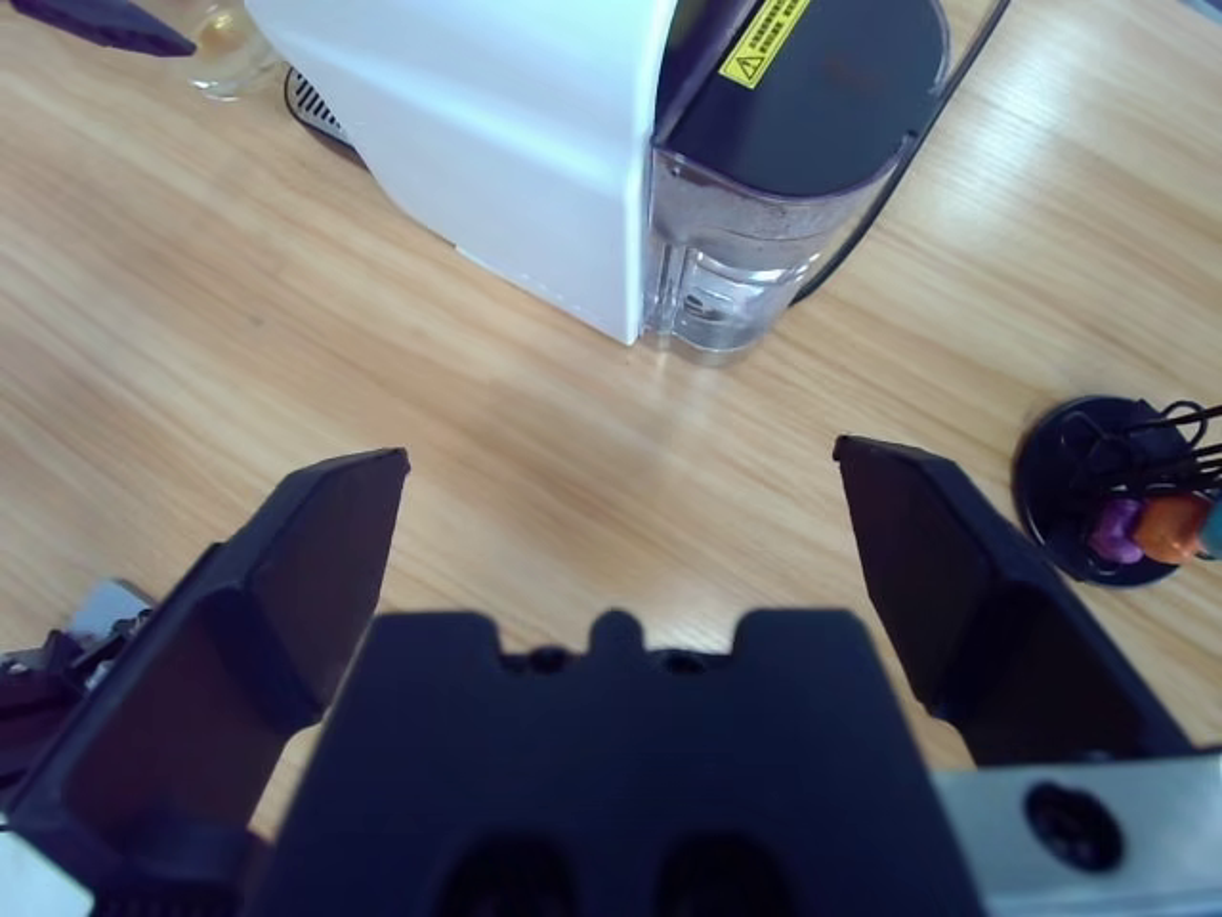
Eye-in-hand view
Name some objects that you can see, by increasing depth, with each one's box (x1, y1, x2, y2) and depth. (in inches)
1. white coffee machine: [248, 0, 949, 361]; 7.2 in
2. orange coffee capsule: [1132, 495, 1212, 565]; 10.0 in
3. clear glass cup: [137, 0, 281, 99]; 14.5 in

